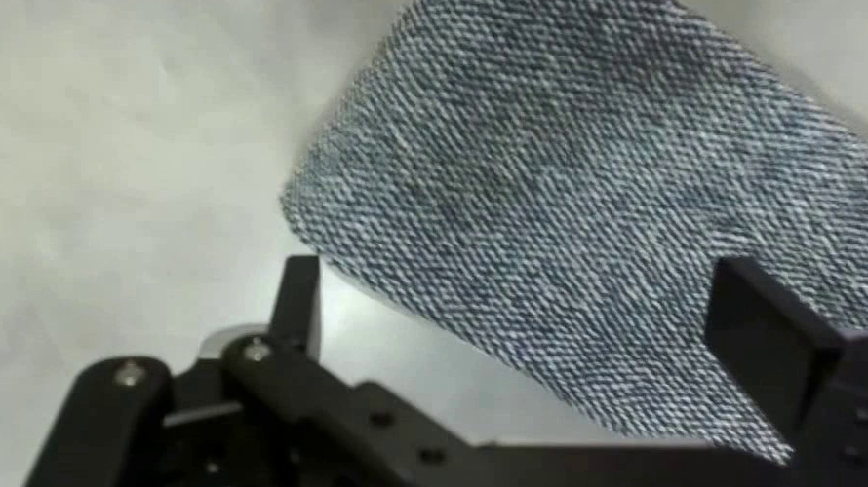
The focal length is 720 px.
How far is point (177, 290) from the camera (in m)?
0.314
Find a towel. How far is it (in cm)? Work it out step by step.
Pixel: (565, 150)
Edges: (534, 377), (774, 72)
Span in the image = √((774 − 534)² + (377 − 72)²) = 388 px
True span ≈ 14.9 cm
Distance from the camera = focal length × true span / span in the image = 720 × 14.9 / 388 = 27.6 cm
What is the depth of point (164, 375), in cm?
10.9
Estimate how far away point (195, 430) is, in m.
0.111
